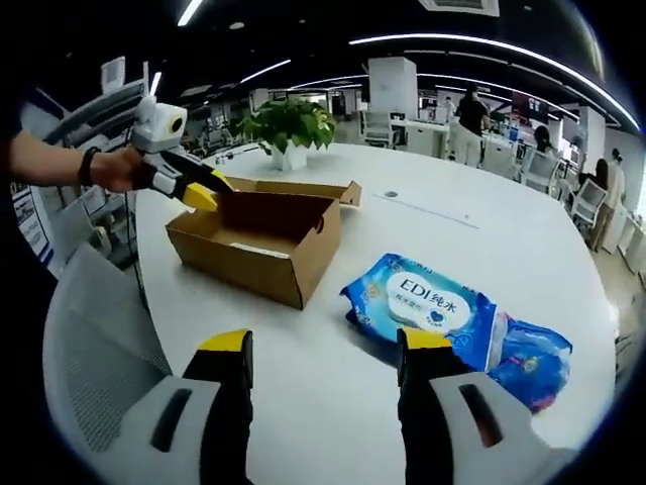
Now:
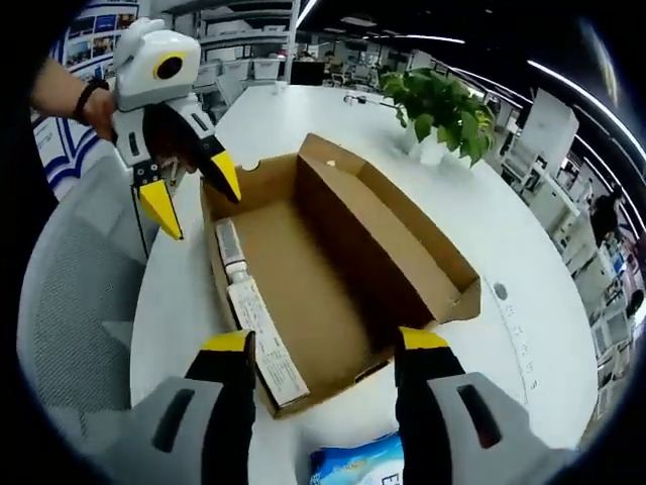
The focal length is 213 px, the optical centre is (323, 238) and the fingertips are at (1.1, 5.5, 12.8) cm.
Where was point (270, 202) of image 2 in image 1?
[215, 231]
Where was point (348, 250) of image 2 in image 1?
[278, 217]
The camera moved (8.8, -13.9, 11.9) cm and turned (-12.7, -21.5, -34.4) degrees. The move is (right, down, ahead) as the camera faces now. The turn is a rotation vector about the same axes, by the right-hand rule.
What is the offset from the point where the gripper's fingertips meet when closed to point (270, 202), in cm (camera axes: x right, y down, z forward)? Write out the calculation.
In image 1: (215, 231)
Lens distortion: too large to triangulate
Depth ~ 34.4 cm
Right of the camera ~ -9.0 cm
Down from the camera ~ -6.1 cm
From the fingertips = (right, down, depth) - fingertips = (-9.0, -6.1, 34.4) - (1.1, 5.5, 12.8) = (-10.1, -11.6, 21.6) cm
Between the fingers? no
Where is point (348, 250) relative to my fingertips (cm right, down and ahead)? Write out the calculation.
In image 1: (278, 217)
Lens distortion: small
Without the rotation = (278, 217) rotated by (12.7, 21.5, 34.4) degrees = (390, 170)
Disparity in y = 170 - 250 = -80 px
Pixels from centre = 170 - 238 = -68 px
Depth = (focal length * move down - pixels from centre * move ahead) / disparity = (213 * (-13.9) - (-68) * 11.9) / (-80) = (-2960.7 - (-809.2)) / (-80) = -2151.5 / (-80) = 26.9 cm
Right of the camera = (x - centre x) * depth / focal length = (348 - 323) * 26.9 / 213 = 3.2 cm
Down from the camera = (y - centre y) * depth / focal length = (250 - 238) * 26.9 / 213 = 1.5 cm
From the fingertips = (right, down, depth) - fingertips = (3.2, 1.5, 26.9) - (1.1, 5.5, 12.8) = (2.1, -4.0, 14.1) cm
Between the fingers? no
